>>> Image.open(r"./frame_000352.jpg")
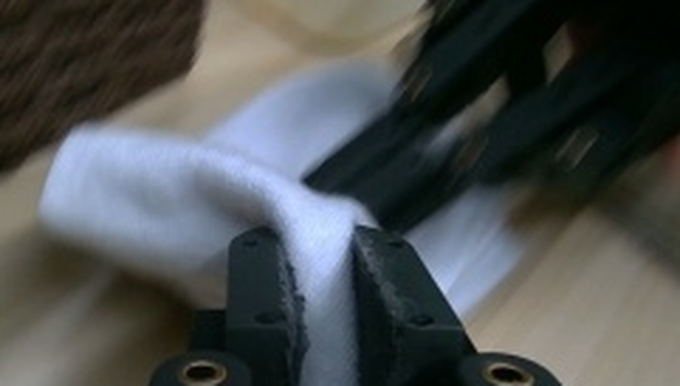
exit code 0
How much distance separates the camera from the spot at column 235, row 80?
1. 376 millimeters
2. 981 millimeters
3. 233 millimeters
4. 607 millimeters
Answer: 3.
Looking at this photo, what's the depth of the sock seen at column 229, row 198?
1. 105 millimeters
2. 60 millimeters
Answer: 1.
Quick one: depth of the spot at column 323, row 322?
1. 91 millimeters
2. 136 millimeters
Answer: 1.
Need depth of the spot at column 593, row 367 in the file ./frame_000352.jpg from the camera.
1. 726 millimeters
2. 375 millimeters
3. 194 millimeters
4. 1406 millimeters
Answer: 3.
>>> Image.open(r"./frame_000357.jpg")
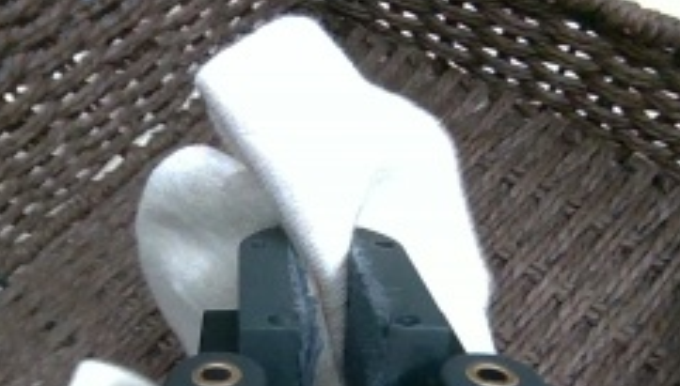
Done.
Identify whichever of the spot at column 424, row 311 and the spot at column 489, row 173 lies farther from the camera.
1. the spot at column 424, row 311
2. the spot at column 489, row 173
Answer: 2.
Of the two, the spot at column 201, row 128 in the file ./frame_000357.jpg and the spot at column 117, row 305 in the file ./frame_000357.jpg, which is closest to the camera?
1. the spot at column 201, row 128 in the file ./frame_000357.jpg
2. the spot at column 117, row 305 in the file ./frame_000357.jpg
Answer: 2.
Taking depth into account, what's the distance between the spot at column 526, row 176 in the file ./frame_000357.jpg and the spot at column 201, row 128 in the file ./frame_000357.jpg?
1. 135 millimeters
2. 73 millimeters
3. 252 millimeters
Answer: 1.
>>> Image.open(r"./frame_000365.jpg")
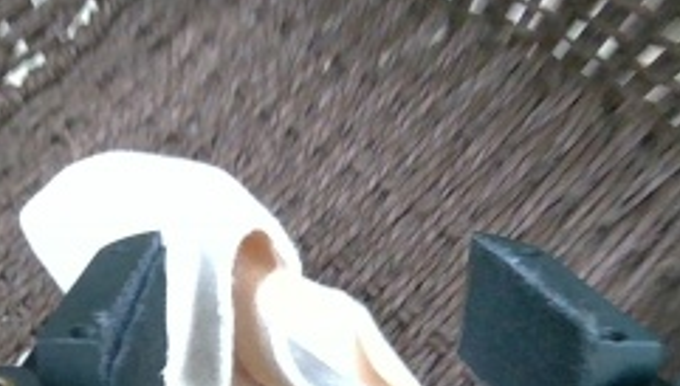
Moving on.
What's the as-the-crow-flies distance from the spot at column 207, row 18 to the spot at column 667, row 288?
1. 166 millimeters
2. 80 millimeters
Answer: 1.
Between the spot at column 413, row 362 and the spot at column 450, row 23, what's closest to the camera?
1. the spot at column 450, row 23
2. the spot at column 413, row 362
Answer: 2.
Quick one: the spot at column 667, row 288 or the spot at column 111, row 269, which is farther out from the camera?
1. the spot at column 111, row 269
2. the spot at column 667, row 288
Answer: 2.
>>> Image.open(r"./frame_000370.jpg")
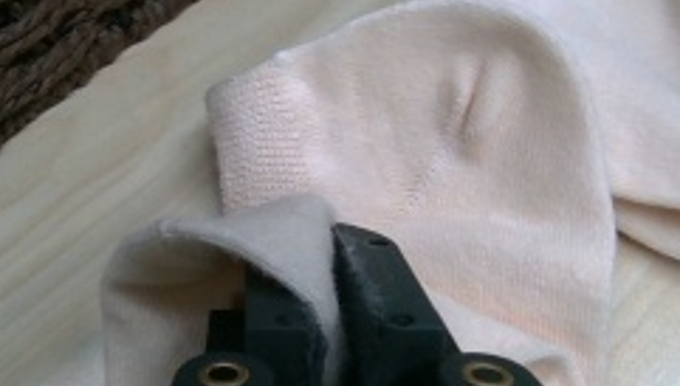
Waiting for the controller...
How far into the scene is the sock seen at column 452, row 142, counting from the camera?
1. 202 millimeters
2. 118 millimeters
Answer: 2.
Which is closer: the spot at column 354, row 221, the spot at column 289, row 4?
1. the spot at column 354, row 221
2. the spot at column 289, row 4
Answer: 1.
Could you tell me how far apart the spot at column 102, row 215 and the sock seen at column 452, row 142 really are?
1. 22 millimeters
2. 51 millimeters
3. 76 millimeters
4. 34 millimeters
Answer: 3.
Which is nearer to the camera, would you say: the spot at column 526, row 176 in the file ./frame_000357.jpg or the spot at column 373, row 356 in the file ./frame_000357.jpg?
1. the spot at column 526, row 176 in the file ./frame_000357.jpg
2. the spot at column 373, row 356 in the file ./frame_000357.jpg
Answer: 2.
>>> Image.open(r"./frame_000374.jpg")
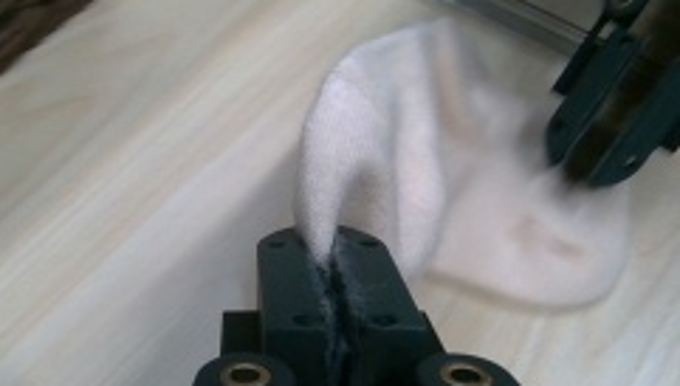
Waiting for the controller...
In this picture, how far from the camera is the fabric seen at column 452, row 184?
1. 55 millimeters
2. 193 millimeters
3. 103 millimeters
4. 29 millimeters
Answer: 2.
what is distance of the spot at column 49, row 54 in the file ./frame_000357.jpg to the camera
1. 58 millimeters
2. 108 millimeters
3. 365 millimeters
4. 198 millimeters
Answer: 4.
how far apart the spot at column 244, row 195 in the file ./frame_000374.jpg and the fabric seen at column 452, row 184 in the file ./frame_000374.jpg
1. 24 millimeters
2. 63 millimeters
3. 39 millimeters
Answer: 2.
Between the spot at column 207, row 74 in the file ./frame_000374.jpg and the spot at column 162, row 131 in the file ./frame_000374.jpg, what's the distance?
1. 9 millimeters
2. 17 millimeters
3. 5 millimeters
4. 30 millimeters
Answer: 4.
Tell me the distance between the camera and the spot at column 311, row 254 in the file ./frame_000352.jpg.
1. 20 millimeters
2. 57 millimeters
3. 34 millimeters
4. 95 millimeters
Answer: 4.
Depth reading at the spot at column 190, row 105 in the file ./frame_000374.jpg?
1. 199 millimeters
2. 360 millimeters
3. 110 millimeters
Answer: 1.
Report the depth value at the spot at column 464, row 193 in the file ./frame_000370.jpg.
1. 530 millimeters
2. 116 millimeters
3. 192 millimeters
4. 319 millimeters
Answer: 2.
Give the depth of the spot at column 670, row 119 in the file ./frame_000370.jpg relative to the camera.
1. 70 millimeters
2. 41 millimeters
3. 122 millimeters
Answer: 3.
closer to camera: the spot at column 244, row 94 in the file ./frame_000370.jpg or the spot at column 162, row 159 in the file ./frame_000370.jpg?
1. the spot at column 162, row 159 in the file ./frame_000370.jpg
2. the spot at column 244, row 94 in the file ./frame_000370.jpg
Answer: 2.
